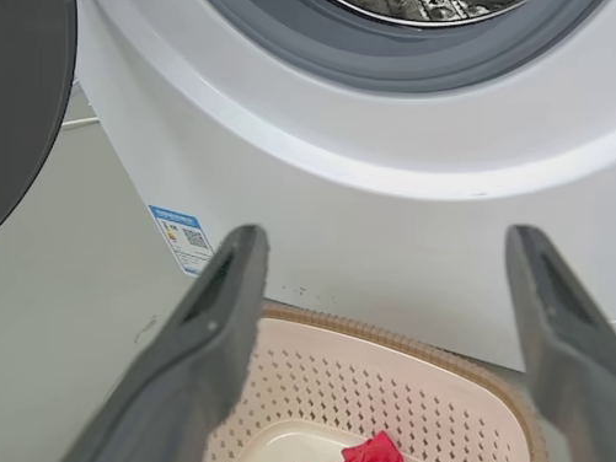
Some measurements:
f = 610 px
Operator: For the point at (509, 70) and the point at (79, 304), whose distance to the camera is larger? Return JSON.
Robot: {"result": "point at (79, 304)"}
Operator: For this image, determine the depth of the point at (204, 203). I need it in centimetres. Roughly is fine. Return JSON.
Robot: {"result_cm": 62}
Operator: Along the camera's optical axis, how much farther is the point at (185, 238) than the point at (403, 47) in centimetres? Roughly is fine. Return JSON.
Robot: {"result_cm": 28}
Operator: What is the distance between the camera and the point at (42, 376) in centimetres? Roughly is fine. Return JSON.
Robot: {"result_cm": 74}
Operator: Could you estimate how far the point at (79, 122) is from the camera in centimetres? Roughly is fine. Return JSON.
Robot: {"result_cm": 117}
